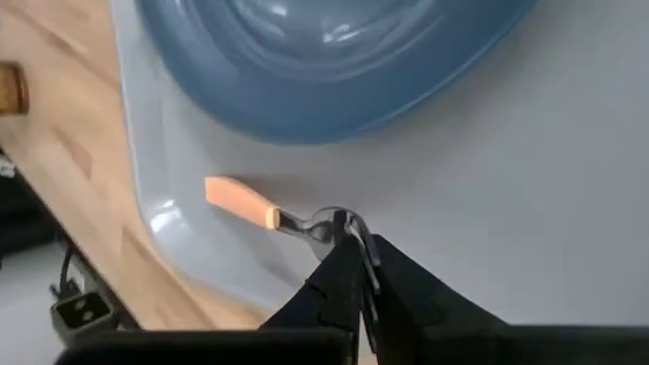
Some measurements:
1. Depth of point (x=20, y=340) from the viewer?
254.9 centimetres
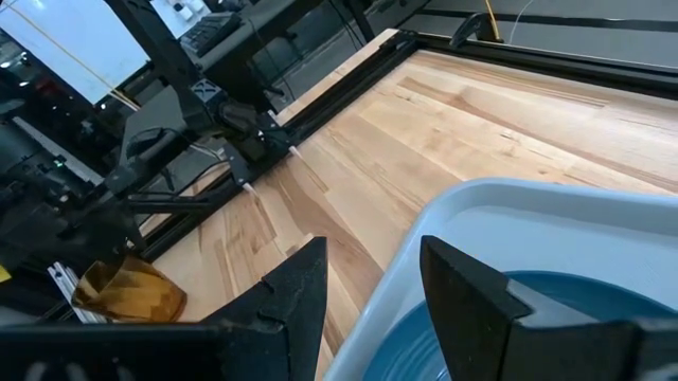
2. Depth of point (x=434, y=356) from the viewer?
27.2 centimetres
